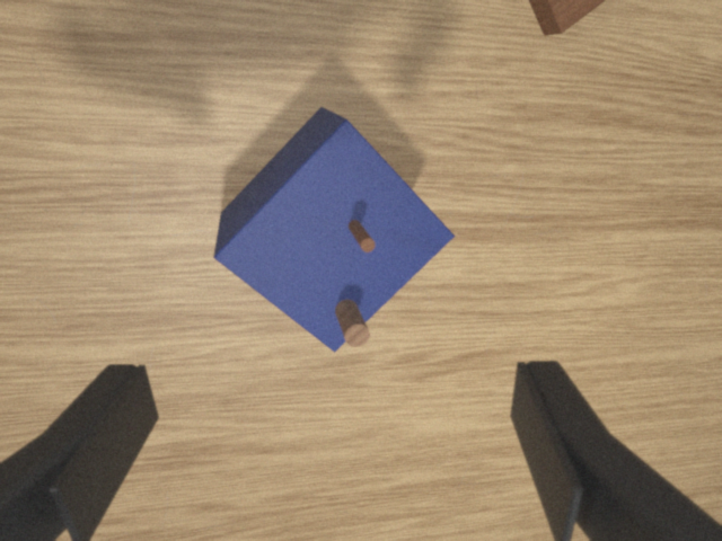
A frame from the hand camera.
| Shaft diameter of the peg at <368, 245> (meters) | 0.005 |
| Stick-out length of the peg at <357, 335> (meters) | 0.021 |
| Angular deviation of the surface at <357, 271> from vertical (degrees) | 90 |
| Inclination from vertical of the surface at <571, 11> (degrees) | 90 |
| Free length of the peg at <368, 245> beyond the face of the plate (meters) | 0.022 |
